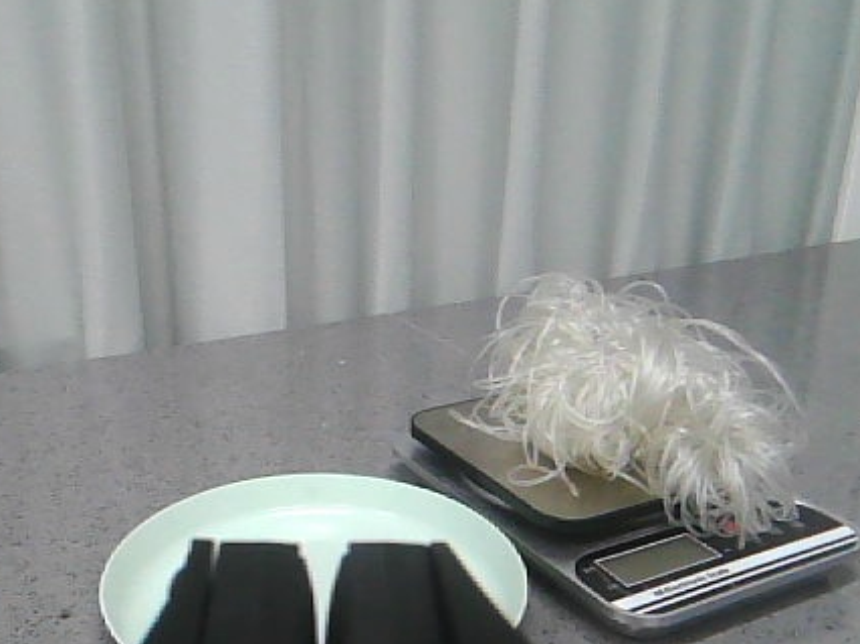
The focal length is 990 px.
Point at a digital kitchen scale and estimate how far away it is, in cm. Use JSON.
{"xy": [600, 542], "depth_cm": 45.1}
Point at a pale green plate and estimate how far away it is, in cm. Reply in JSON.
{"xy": [317, 511], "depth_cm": 50.7}
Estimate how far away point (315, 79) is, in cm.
80.1
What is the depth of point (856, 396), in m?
0.672
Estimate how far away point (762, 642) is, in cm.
41.6
